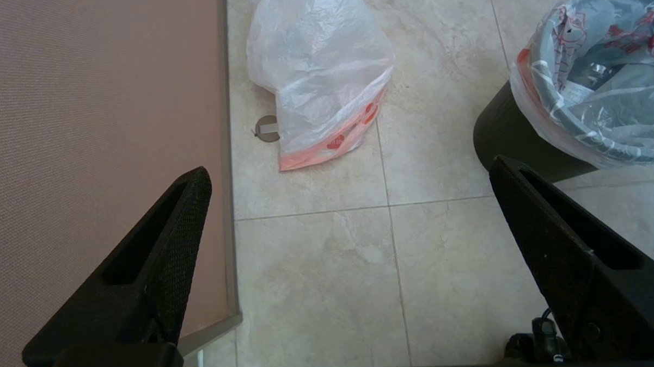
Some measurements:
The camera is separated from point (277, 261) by 0.64 metres.
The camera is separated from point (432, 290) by 0.65 metres.
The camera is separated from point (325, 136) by 0.67 metres.
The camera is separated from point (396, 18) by 0.82 metres.
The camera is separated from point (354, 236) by 0.67 metres.
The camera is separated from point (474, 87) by 0.77 metres.
